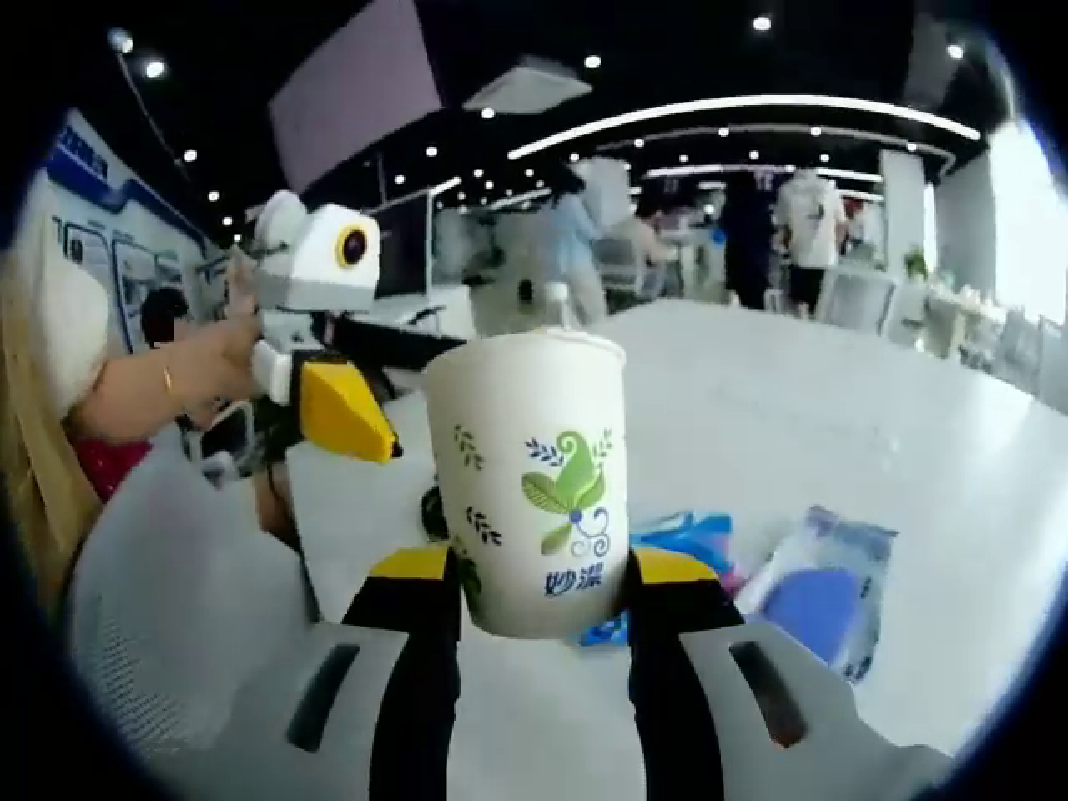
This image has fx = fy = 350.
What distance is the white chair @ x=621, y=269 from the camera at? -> The depth of the white chair @ x=621, y=269 is 2800 mm.
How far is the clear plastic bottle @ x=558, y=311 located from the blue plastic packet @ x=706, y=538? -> The segment joining the clear plastic bottle @ x=558, y=311 and the blue plastic packet @ x=706, y=538 has a length of 335 mm.
